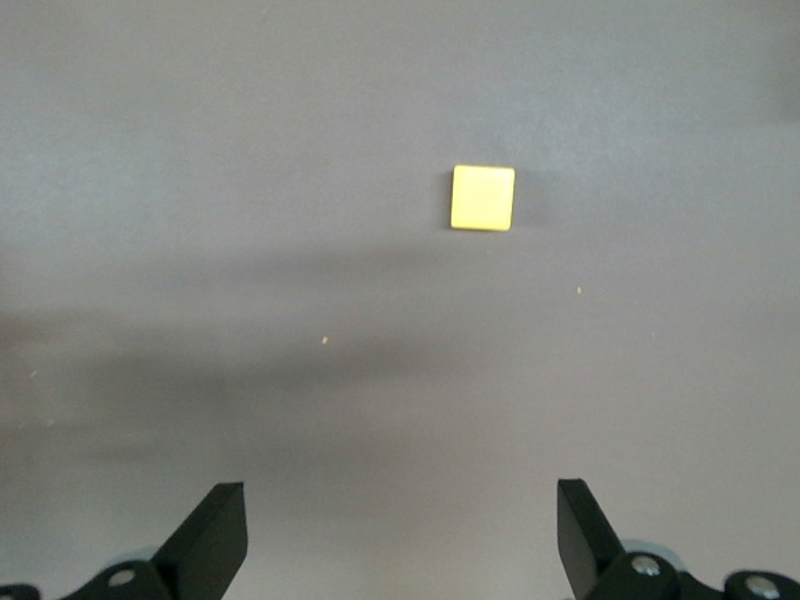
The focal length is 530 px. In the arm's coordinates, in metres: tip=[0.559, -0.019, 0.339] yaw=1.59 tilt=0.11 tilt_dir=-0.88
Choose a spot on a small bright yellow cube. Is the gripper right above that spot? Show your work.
Small bright yellow cube: at (480, 188)
Where the gripper would land: (453, 294)
Offset right in the image: about 0.025 m
Offset up in the image: about 0.096 m
Image right, in the arm's axes = (cos(yaw), sin(yaw)) = (cos(1.59), sin(1.59)) = (-0.019, 1.000)
Image up, in the arm's axes = (-sin(yaw), cos(yaw)) = (-1.000, -0.019)
Move = offset right * image right + offset up * image up = 0.025 * (-0.019, 1.000) + 0.096 * (-1.000, -0.019) = (-0.096, 0.023) m
Target = tip + move = (0.559, -0.019) + (-0.096, 0.023) = (0.463, 0.004) m
Length of the move = sqrt((-0.096)^2 + 0.023^2) = 0.099 m
Lined up (within 0.02 m)? 0.099 >= 0.02, so no
